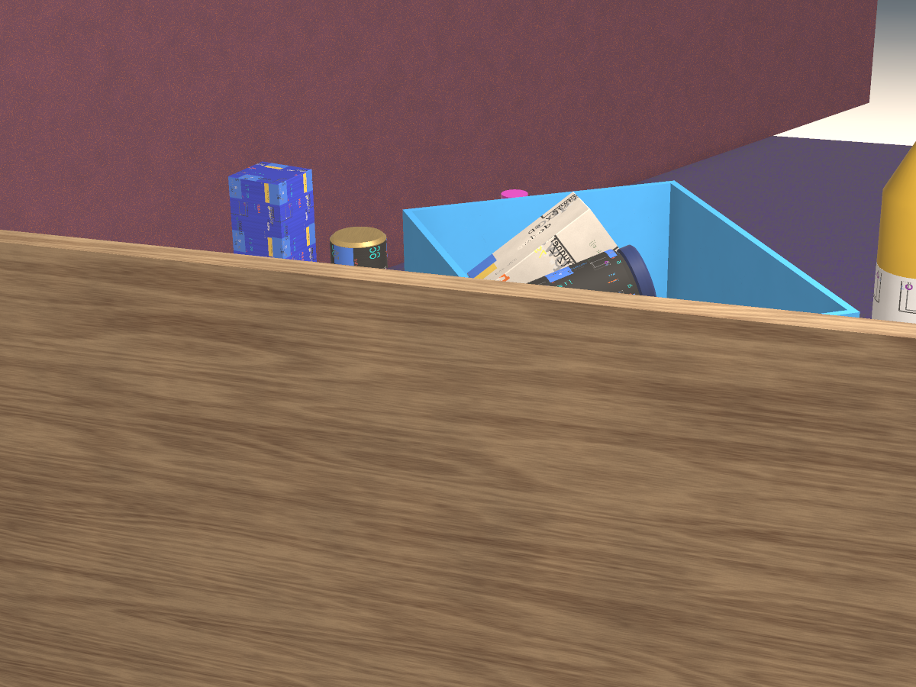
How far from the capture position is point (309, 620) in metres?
1.02

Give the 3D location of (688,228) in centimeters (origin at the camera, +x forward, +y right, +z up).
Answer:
(173.1, 24.1, 12.0)

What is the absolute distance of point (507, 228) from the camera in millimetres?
1729

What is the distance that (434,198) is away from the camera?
193.04 inches

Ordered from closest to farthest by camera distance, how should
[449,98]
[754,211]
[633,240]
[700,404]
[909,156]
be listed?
[700,404] → [909,156] → [633,240] → [449,98] → [754,211]

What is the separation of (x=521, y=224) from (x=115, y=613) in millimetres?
785

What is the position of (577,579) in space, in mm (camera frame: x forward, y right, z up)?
(942, 68, -134)

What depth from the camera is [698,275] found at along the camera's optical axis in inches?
67.82

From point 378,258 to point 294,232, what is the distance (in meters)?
0.10

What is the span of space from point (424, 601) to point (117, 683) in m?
0.24

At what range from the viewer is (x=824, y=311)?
1462mm

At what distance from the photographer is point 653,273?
1.80 meters

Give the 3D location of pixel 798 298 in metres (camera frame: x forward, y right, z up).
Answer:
(1.507, 0.310, 0.041)

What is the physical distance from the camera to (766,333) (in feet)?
2.79

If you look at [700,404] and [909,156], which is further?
[909,156]

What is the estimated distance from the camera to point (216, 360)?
3.167 ft

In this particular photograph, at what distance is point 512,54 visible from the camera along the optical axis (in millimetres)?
4973

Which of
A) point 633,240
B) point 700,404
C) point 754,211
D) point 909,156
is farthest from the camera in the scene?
point 754,211

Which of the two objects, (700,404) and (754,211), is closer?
(700,404)

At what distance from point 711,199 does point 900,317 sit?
3.74 meters

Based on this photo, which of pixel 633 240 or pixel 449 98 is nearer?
pixel 633 240

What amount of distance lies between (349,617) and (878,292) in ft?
2.92

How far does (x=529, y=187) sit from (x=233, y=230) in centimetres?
333.0
